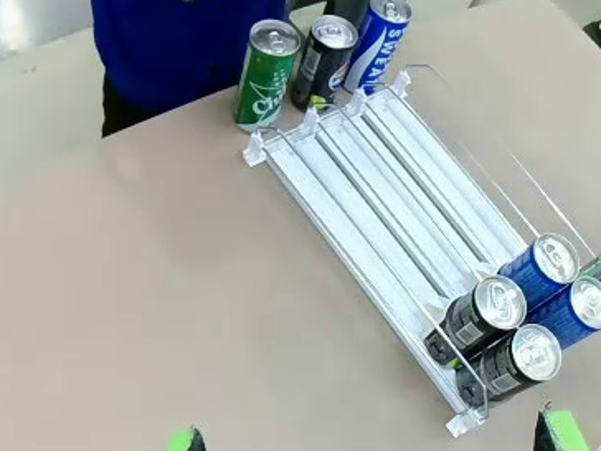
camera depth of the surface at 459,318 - 52.3 cm.
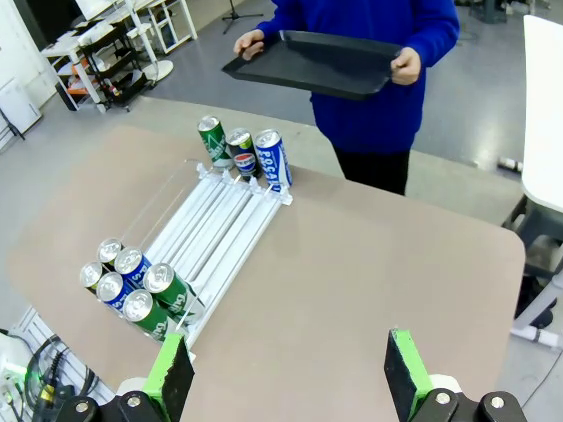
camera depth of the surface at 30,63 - 310.5 cm.
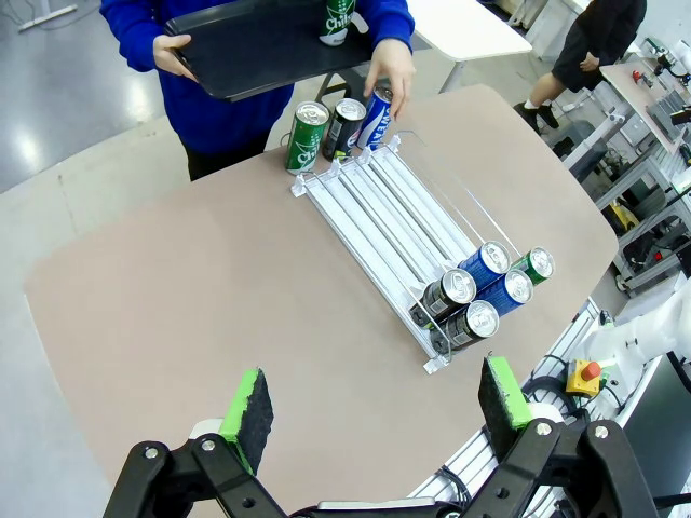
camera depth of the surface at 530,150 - 90.7 cm.
